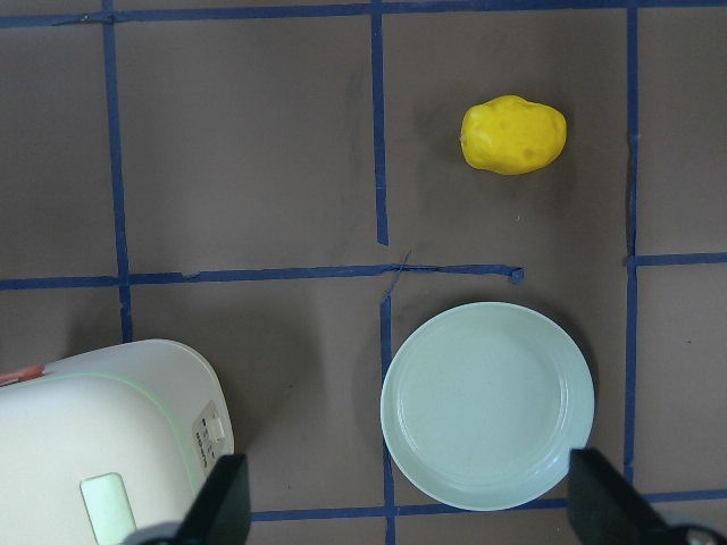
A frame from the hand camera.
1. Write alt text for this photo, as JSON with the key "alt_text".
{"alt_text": "Top-down view of a grey-brown surface marked with blue tape, with a lumpy yellow object, a pale round plate and a white rounded appliance, and dark gripper fingers at the bottom edge."}
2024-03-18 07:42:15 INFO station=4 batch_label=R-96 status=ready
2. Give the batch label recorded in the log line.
The batch label is R-96.
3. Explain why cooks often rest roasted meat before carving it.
Resting helps the meat hold on to its juices when it is cut.
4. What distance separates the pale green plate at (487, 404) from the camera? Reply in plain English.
19.7 inches, roughly.
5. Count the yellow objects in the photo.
There is one yellow object.
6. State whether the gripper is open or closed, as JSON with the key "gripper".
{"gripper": "open"}
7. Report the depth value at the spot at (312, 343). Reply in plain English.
19.7 inches.
